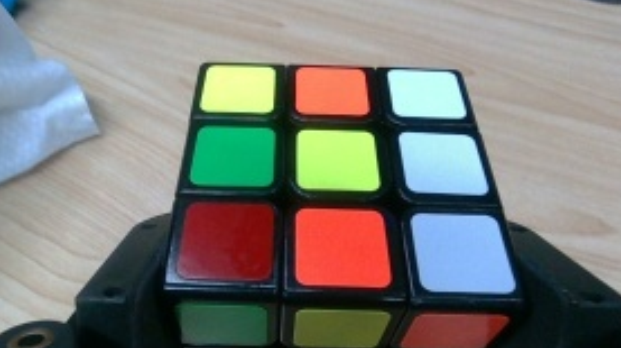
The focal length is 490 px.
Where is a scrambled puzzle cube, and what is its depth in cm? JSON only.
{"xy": [341, 281], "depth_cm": 6.4}
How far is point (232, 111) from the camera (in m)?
0.08
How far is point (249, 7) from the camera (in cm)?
26.5
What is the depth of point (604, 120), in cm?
20.0
